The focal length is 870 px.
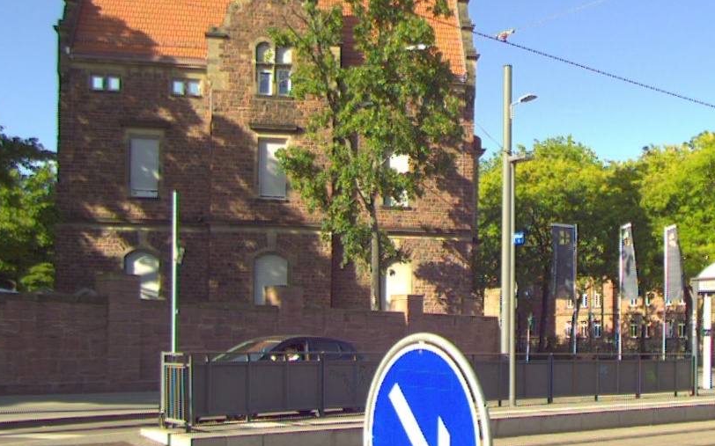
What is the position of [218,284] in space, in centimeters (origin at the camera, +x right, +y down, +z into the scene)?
(-568, 251, 3664)

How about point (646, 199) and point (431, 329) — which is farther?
point (646, 199)

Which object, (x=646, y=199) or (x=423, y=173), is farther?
(x=646, y=199)

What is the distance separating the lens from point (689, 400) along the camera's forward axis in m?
16.1

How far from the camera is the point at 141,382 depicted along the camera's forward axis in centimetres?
2101

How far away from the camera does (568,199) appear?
176ft

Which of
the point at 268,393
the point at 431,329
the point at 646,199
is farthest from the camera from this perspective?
the point at 646,199

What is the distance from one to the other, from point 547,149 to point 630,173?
33.8 feet

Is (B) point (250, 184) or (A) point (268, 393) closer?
(A) point (268, 393)

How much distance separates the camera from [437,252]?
38.2m

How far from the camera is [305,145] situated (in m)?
37.7

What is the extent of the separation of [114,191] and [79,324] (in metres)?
17.9

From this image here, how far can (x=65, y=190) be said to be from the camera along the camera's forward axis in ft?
122

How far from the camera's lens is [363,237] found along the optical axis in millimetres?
34726

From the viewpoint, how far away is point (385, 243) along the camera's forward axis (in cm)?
3296

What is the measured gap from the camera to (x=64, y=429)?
42.1ft

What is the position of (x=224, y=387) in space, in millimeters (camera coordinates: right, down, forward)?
(-1861, 2223, 12216)

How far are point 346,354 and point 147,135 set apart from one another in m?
26.2

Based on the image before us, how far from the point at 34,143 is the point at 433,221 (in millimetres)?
16314

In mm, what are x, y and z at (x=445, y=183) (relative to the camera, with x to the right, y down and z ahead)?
(3980, -1668, 38663)

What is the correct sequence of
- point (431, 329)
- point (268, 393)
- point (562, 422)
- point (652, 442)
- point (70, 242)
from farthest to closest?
point (70, 242)
point (431, 329)
point (562, 422)
point (268, 393)
point (652, 442)

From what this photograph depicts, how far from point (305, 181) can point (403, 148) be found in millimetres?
3946

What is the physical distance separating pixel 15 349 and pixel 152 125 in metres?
19.8
